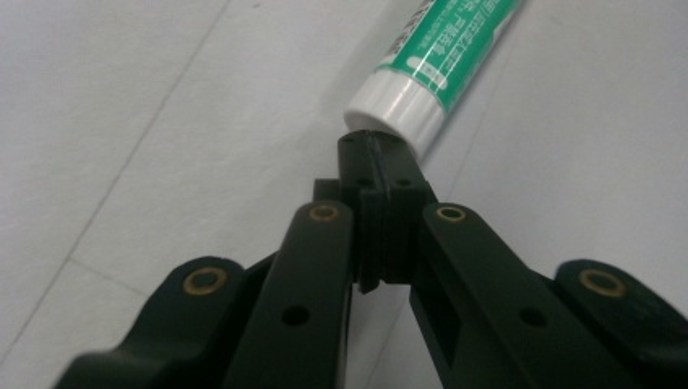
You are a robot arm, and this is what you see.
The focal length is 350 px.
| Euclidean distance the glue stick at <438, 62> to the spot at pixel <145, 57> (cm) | 9 |
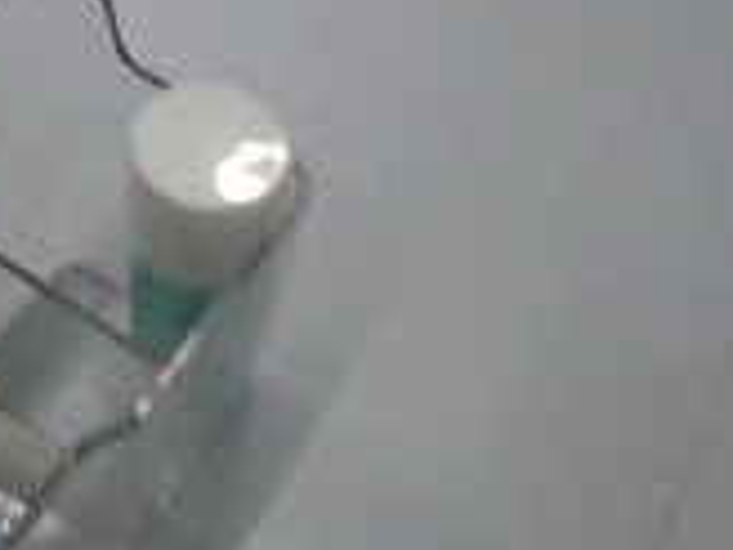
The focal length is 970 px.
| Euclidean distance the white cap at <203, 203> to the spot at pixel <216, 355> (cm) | 3 |
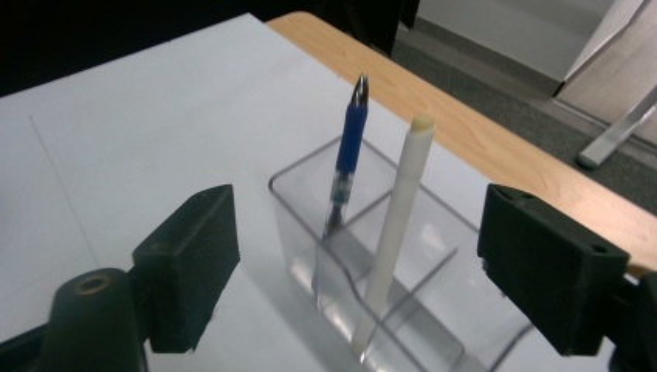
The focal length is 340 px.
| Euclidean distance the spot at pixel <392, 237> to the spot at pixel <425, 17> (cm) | 183 |
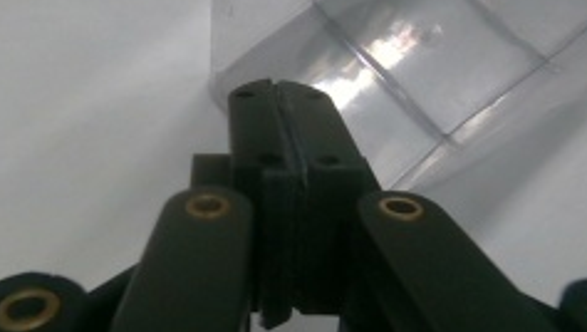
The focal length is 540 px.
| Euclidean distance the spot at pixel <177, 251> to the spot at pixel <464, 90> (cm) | 11 |
